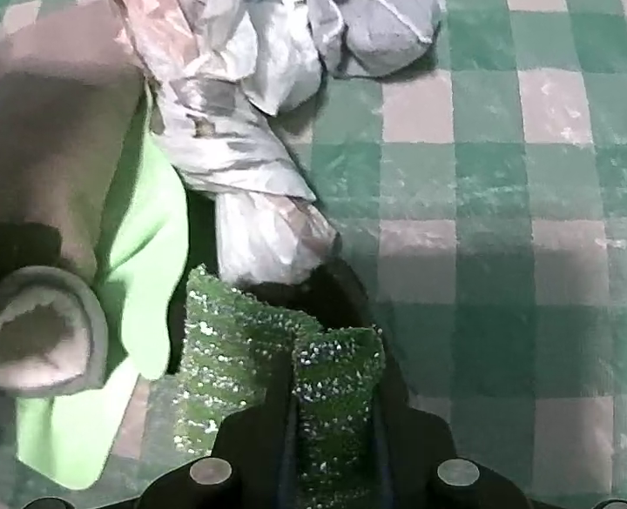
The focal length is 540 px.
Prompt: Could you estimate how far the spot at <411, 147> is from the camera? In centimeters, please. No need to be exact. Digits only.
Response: 22

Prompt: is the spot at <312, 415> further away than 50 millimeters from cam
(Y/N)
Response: Y

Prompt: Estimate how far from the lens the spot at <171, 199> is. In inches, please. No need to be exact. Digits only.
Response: 7

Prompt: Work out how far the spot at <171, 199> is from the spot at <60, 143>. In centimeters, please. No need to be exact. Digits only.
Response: 5

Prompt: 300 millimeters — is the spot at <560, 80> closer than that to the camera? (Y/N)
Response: Y

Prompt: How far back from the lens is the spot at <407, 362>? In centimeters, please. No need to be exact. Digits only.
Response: 19

